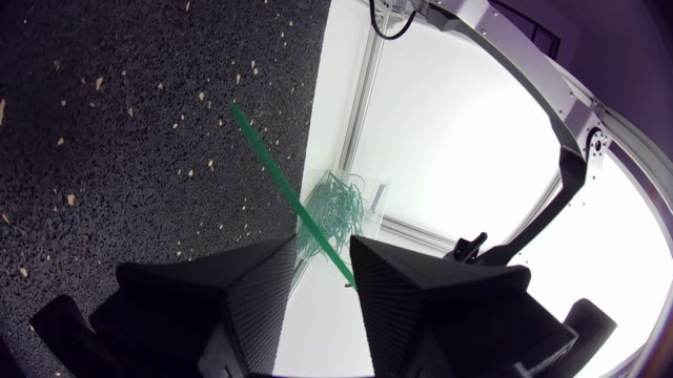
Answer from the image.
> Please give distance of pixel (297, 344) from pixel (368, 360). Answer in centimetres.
20 centimetres
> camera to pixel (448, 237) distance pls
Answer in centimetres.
85 centimetres
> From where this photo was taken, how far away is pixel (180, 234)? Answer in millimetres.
161 millimetres
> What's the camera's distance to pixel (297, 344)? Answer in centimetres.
52 centimetres
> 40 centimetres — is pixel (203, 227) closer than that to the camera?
yes
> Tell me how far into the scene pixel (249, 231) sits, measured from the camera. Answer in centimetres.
29 centimetres
